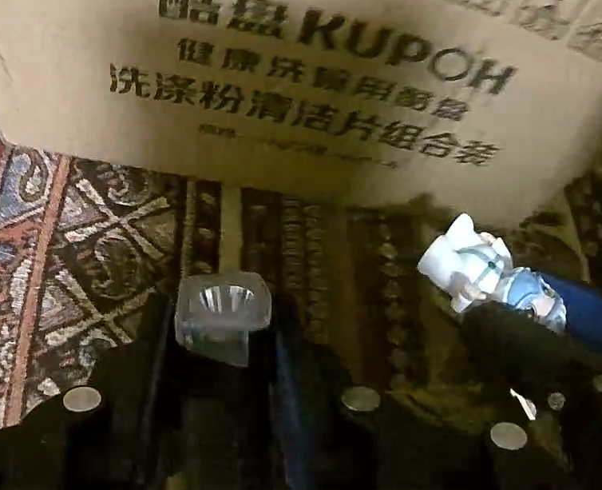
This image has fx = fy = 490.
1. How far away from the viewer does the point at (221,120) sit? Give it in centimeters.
15.4 cm, roughly.
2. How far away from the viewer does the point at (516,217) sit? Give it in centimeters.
20.4 cm, roughly.
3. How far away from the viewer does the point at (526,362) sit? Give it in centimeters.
11.3 cm, roughly.
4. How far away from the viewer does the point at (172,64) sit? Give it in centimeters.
13.2 cm, roughly.
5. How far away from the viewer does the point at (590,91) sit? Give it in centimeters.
13.1 cm, roughly.
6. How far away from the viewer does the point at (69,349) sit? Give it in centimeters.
14.9 cm, roughly.
